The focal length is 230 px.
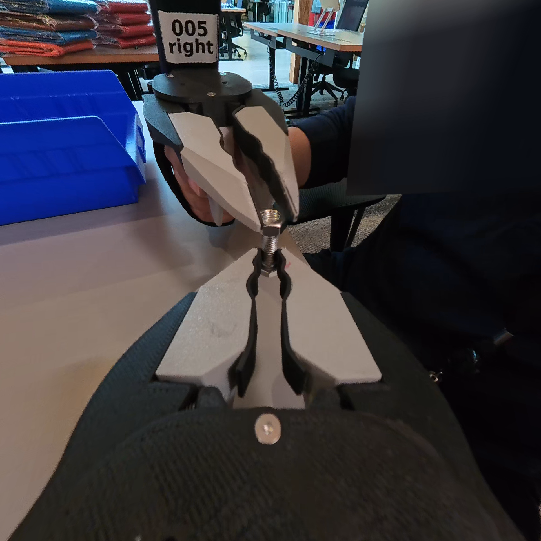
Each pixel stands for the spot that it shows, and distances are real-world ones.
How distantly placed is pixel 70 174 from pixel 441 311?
0.421m

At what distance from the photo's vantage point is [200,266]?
0.234m

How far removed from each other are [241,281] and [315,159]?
28.6cm

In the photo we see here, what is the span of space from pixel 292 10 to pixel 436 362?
6.226 metres

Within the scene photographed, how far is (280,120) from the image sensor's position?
0.157 metres

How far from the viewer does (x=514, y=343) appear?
19.4 centimetres

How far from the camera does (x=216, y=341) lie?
0.243ft

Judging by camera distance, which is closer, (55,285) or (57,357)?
(57,357)

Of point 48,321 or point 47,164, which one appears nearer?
point 48,321

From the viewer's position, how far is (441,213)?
0.779ft

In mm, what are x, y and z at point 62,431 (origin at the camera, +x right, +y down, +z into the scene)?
(-132, 102, 144)

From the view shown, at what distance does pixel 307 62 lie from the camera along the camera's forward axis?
243.0 cm

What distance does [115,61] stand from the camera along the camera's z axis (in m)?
1.199

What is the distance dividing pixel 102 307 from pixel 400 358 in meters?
0.230

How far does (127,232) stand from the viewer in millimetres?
263

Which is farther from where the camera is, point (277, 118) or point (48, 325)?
point (48, 325)

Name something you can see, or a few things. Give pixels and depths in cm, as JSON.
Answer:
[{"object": "silver nut", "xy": [271, 221], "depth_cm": 12.2}, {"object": "silver bolt", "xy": [267, 248], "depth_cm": 13.2}, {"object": "blue bin", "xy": [58, 152], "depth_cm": 22.6}, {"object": "table", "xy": [73, 292], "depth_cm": 20.9}]

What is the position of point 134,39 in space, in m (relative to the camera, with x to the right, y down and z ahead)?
(-0.789, -1.344, 1.320)
